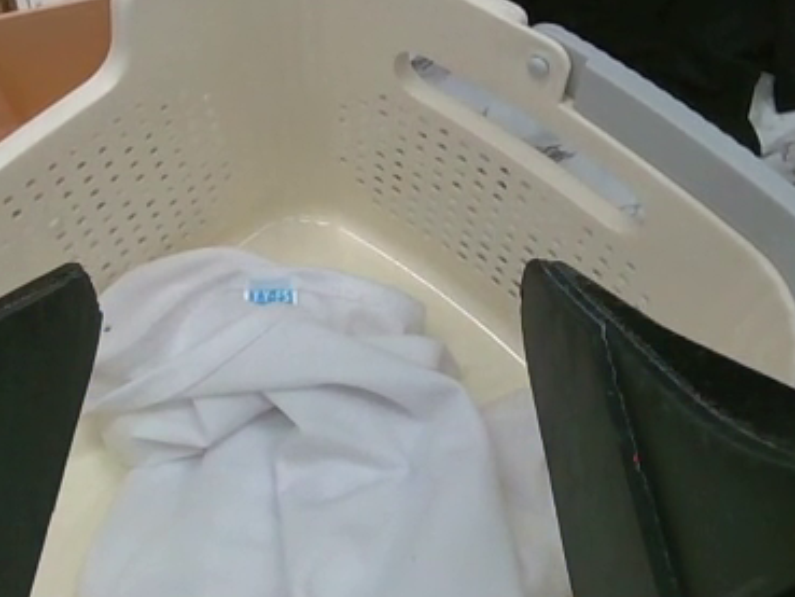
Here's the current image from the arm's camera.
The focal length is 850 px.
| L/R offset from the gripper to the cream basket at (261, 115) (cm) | left by 3 |
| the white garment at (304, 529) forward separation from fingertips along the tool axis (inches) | 1 |
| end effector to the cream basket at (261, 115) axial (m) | 0.19 |
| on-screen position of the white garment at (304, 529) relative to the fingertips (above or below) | below |
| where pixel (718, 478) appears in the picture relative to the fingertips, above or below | below |
